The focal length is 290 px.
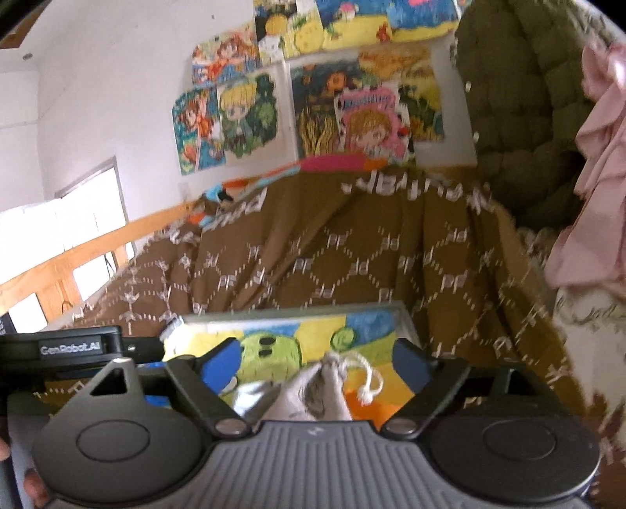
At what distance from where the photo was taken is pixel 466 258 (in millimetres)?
381

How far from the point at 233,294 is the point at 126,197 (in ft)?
4.18

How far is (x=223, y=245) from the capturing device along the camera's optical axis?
0.58 meters

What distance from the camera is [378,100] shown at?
857 mm

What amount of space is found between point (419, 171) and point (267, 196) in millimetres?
354

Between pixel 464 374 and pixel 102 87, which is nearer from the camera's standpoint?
pixel 464 374

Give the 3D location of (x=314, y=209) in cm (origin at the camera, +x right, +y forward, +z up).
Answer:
(-0.4, 56.1, 12.1)

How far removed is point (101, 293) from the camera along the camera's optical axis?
526mm

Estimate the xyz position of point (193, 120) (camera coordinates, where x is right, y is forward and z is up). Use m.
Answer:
(-0.534, 1.046, 0.654)

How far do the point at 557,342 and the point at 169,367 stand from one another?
0.34 m

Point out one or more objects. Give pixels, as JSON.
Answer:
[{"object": "pink garment", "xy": [594, 165]}, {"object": "pale grey drawstring cloth pouch", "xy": [319, 391]}]

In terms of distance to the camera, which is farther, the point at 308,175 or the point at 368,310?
the point at 308,175

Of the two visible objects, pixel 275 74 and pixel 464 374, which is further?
pixel 275 74

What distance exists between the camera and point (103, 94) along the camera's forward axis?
108.9 centimetres

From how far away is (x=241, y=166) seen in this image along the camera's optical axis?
107.7 centimetres

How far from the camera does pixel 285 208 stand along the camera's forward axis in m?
0.58

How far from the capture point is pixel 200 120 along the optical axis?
1.04m

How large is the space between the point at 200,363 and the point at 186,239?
0.73 meters
